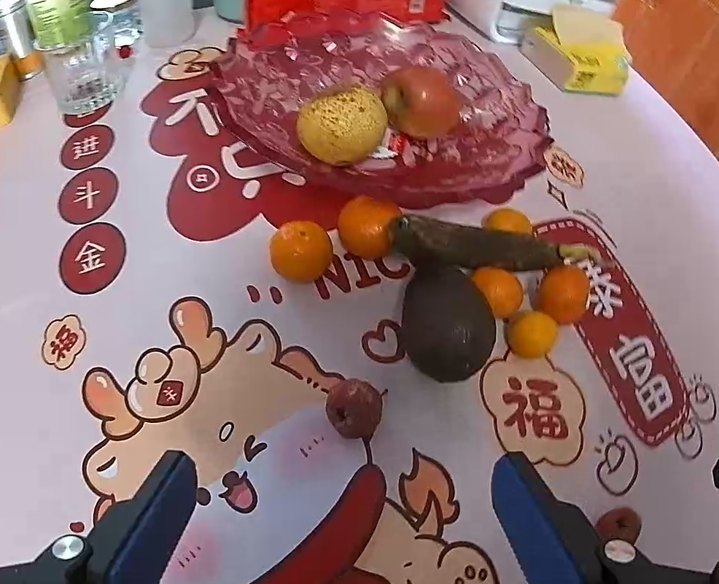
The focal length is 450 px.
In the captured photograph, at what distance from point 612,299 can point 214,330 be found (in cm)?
31.5

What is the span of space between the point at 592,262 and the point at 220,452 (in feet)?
1.080

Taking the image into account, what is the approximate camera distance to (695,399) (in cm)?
30.4

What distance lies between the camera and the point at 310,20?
378 millimetres

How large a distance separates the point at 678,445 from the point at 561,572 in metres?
0.311

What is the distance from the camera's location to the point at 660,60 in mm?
1502

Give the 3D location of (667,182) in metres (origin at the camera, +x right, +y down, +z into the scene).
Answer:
(0.389, -0.149, 0.460)

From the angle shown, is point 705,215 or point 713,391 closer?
point 713,391

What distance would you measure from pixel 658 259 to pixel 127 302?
0.471 meters

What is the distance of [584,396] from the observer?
28.8 cm

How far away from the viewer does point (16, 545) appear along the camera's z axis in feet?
0.580

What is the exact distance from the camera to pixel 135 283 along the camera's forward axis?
279 mm

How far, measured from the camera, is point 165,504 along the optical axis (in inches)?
3.49

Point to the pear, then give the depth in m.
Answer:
(342, 118), 0.310 m

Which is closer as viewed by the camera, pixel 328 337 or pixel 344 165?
pixel 328 337

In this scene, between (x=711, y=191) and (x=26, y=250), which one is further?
(x=711, y=191)

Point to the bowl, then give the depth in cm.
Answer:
(502,168), 32.0 cm

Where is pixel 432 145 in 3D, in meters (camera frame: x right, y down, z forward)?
(0.066, -0.134, 0.391)

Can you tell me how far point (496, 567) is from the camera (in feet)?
0.723
